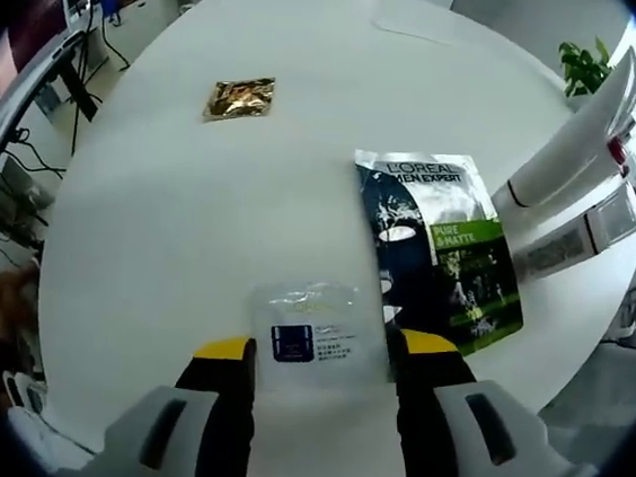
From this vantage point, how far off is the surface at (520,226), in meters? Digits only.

0.15

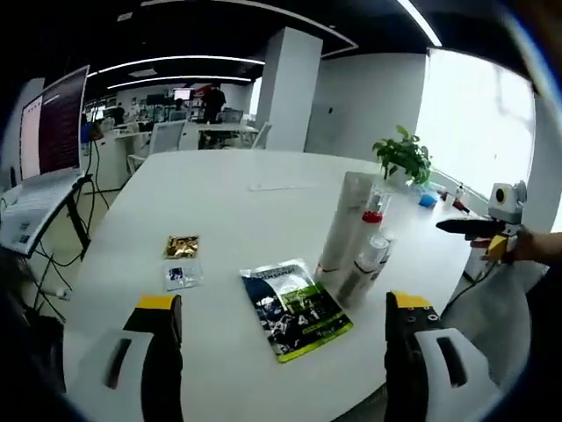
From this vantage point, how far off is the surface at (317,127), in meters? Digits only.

3.66

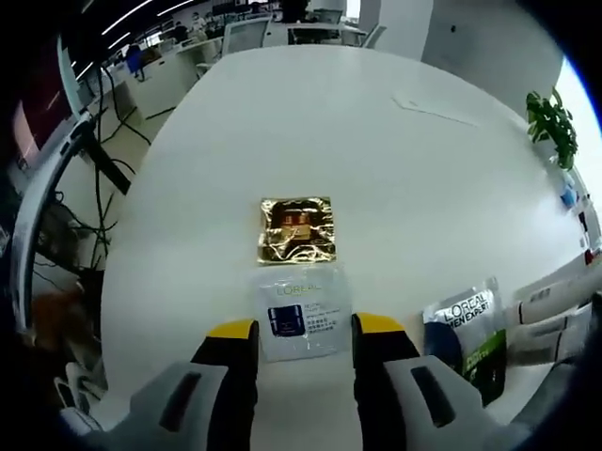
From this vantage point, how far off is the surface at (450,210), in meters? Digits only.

0.18

